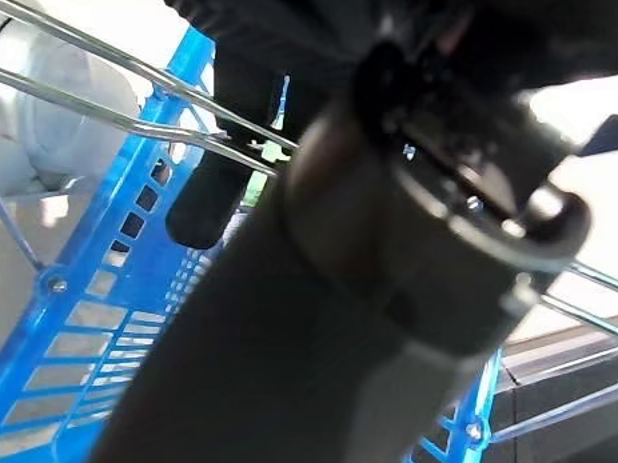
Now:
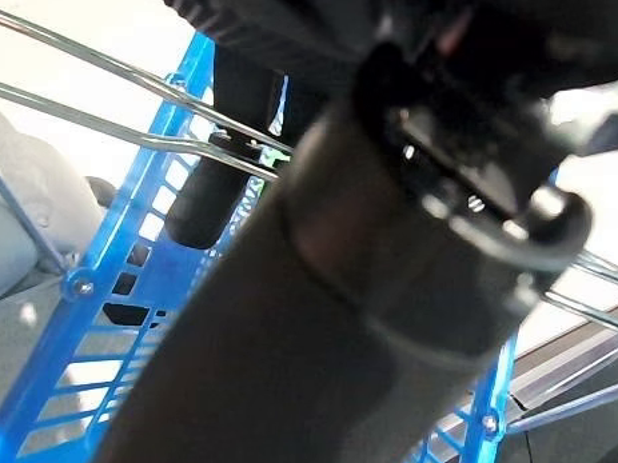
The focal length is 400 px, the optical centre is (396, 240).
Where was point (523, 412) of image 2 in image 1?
[516, 387]
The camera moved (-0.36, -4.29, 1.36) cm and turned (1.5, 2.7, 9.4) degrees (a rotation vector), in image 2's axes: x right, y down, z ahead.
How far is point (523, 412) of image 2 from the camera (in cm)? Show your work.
Same point in image 1: (516, 387)
Lens distortion: small
With the camera's turn undone = (516, 387) rotated by (-1.5, -2.7, -9.4) degrees = (520, 377)
Shift in y = 377 - 412 = -35 px
Pixels from centre = 377 - 240 = 137 px
Depth = (focal length · move down - pixels from centre · move ahead) / shift = (400 · (-4.29) - 137 · 1.36) / (-35) = (-1716 - 186.32) / (-35) = -1902.32 / (-35) = 54.4 cm
